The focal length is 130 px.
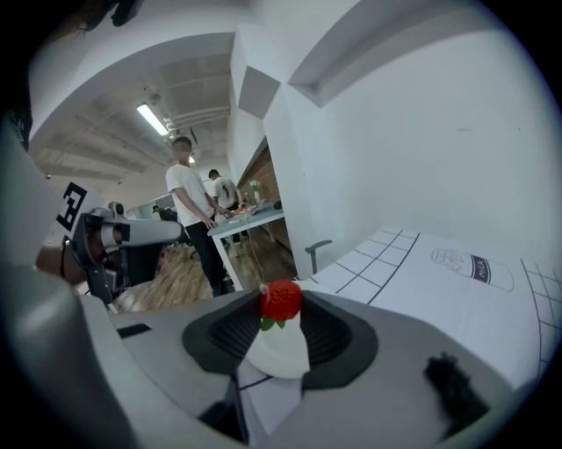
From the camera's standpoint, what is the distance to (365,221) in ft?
1.920

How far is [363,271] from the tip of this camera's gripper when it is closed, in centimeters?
21.0

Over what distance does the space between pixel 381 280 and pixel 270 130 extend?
969mm

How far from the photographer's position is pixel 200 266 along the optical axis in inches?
82.23

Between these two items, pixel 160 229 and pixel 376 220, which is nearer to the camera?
pixel 160 229

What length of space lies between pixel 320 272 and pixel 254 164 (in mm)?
2165

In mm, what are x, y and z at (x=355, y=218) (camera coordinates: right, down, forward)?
(384, -22, 643)

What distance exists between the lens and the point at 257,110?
75.8 centimetres

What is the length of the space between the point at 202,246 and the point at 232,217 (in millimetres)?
430

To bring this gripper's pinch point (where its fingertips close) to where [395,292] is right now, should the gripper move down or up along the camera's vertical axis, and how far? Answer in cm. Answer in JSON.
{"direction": "down", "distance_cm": 5.8}

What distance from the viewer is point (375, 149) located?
424 mm

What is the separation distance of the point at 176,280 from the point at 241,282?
4.251 ft

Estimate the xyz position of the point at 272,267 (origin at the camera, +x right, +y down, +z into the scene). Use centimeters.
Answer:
(-12.3, 58.4, 165.9)

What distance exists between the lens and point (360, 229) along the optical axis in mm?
628

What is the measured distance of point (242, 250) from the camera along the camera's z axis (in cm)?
238.1

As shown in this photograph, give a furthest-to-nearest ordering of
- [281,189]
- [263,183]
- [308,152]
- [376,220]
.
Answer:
1. [263,183]
2. [281,189]
3. [308,152]
4. [376,220]

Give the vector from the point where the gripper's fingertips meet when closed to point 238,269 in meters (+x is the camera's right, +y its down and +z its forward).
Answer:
(-0.619, 0.616, 1.674)

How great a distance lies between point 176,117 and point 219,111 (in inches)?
34.42

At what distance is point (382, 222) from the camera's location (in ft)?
1.638

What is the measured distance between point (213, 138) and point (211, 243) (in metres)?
4.075

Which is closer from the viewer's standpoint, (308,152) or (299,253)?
(308,152)

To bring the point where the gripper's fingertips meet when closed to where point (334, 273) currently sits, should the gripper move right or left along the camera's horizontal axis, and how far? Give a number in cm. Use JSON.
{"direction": "right", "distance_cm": 11.3}

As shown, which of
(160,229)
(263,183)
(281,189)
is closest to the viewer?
(160,229)

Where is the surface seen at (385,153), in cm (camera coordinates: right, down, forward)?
(39.4, -26.6, 39.1)

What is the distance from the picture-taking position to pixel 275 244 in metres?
2.309

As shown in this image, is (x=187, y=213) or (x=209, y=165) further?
(x=209, y=165)

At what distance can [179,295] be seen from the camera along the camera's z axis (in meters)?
1.355
